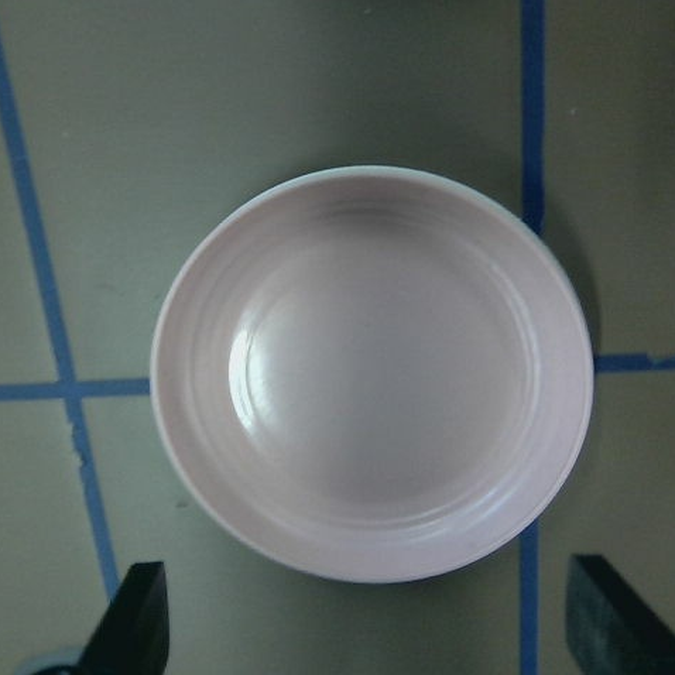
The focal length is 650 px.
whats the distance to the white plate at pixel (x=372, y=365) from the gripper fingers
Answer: About 17.5 cm straight-line.
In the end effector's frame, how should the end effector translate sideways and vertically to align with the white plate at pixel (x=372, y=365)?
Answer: Shift 1.7 cm to the right and 2.5 cm up.
